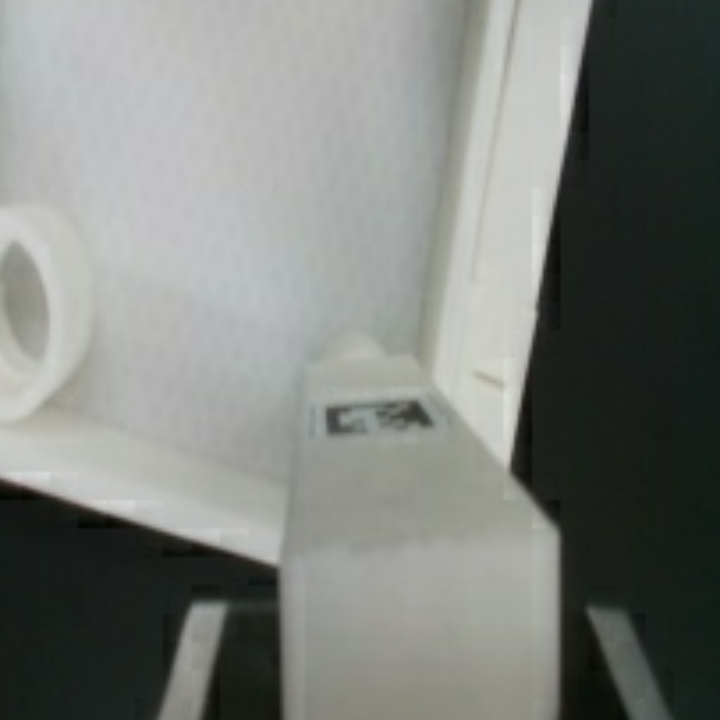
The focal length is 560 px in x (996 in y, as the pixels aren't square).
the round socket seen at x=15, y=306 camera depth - 178mm
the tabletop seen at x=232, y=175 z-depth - 183mm
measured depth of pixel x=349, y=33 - 182mm
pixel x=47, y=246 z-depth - 157mm
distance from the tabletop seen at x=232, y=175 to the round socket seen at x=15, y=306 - 71mm
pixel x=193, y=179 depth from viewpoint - 182mm
